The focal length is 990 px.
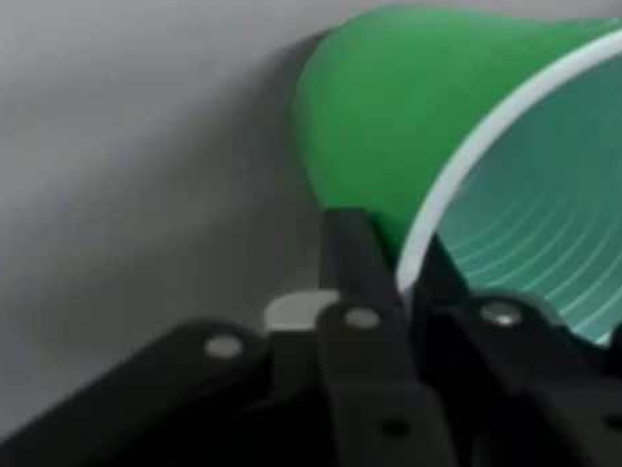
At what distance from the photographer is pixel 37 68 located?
0.835ft

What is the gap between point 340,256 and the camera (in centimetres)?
14.8

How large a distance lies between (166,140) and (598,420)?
0.189 m

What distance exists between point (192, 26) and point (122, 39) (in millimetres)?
19

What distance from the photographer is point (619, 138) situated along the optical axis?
22.1 centimetres

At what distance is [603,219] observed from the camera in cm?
22.7

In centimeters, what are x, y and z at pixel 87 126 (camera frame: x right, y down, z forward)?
(-6.2, -2.9, 26.5)

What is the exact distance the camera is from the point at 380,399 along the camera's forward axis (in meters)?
0.103

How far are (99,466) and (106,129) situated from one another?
18.0 centimetres

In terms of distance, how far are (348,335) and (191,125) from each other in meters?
0.159

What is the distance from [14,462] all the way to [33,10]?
17.7 centimetres

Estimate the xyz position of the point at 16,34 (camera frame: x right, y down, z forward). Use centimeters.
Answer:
(-7.7, -5.2, 25.0)

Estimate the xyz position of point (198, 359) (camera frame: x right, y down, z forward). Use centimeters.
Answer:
(-1.3, 1.5, 11.7)

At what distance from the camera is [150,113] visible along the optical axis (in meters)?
0.268

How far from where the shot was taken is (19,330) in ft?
0.931

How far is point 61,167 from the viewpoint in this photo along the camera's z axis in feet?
0.879

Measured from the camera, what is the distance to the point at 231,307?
0.981 ft

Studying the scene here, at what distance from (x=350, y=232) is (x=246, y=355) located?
0.045 m
